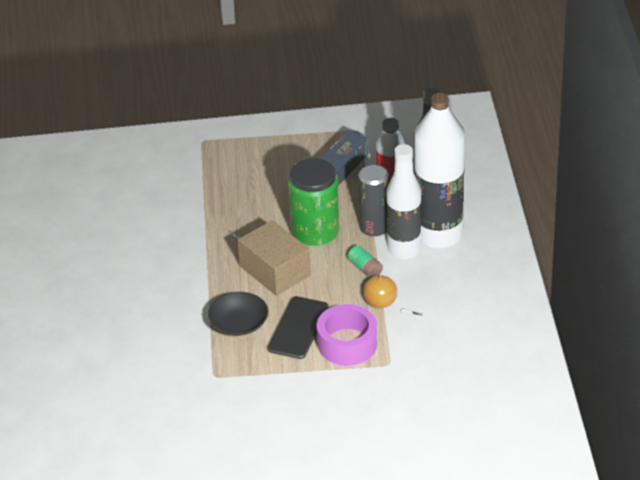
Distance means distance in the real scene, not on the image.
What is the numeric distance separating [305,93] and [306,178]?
1.79 m

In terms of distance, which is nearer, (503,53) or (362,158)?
(362,158)

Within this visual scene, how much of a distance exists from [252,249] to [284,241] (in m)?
0.06

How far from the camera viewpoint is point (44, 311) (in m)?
4.12

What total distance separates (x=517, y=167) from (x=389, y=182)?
1.41 m

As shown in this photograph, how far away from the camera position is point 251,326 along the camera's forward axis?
4074mm

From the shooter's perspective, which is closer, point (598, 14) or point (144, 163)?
point (598, 14)

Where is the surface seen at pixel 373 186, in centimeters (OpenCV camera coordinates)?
(9.5, -9.5, 415.6)

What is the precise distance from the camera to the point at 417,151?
4.10 meters

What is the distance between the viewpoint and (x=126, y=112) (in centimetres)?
588.4

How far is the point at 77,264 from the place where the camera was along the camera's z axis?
4.21 metres

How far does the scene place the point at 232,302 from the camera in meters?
4.11

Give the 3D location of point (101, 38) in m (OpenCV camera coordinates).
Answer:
(-0.574, -0.529, 6.116)

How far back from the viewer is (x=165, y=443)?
387.9cm

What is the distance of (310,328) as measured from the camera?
13.320 feet

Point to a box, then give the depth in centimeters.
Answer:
(274, 257), 411.3 centimeters

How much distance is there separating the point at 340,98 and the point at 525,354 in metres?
2.00

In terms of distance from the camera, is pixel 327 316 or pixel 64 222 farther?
pixel 64 222
